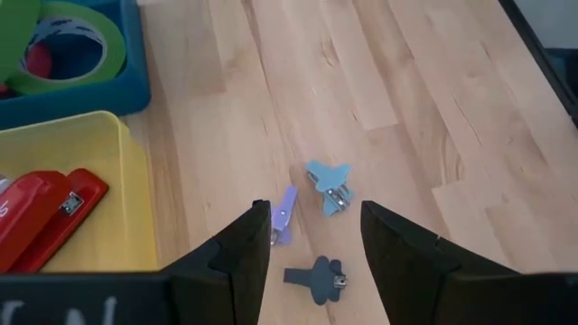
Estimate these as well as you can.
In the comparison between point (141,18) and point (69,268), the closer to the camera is point (69,268).
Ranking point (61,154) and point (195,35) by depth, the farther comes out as point (195,35).
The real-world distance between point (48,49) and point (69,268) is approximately 24.4 centimeters.
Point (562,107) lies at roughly 33.9 centimeters from the camera.
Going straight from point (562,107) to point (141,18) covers 51.9 centimeters.
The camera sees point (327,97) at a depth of 33.4 centimeters.
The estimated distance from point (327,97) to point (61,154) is 27.9 centimeters.
